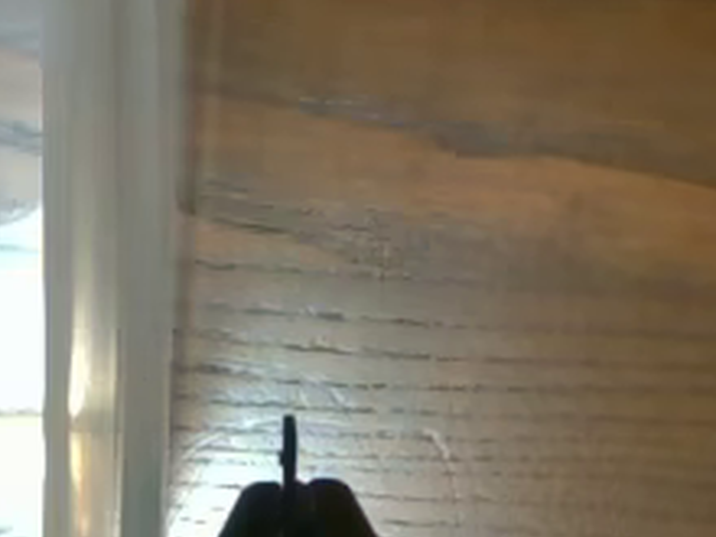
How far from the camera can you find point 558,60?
159mm

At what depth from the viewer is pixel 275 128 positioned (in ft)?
0.53

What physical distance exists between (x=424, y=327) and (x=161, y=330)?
0.04 m

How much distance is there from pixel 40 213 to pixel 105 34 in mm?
31

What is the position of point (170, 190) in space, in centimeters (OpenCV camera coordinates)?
(-3.0, -1.3, 16.6)

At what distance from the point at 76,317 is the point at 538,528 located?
3.40 inches

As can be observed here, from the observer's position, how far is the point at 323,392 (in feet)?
0.58

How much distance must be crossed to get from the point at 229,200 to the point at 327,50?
0.093 ft

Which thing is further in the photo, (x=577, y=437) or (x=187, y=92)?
(x=577, y=437)

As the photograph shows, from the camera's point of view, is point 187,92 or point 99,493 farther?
point 99,493

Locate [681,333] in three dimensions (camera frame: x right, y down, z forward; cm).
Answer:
(5.2, 1.0, 17.5)

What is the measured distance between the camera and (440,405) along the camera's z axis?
179 mm

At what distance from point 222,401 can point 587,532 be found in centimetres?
6.6

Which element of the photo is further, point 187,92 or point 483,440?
point 483,440

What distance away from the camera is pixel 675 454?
0.18 metres

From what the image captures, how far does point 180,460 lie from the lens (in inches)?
7.18

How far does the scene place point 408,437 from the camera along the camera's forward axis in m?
0.18

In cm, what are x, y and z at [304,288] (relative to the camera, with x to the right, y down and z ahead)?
(-0.9, 0.3, 17.2)

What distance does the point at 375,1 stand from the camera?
0.511 feet

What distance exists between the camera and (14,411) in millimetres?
179

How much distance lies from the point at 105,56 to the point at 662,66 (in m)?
0.08
